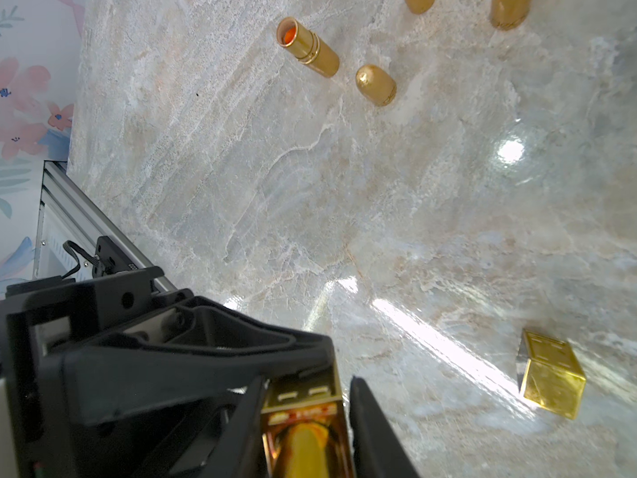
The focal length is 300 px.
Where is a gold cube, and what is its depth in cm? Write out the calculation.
Pixel: (551, 373)
Endpoints: (516, 362), (585, 386)
Size in pixels = √((585 − 516)² + (386 − 362)²) = 73 px
Actual size ≈ 3.8 cm
Distance = focal length × actual size ÷ size in pixels = 300 × 3.8 ÷ 73 = 15.6 cm
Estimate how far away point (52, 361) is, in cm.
9.0
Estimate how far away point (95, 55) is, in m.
0.401
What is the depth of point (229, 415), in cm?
12.8
